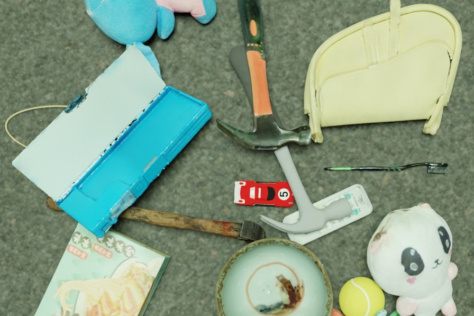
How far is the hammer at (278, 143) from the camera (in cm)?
72.9
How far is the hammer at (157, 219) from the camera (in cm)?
71.1
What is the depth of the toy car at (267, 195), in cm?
73.9
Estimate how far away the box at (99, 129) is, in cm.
67.8
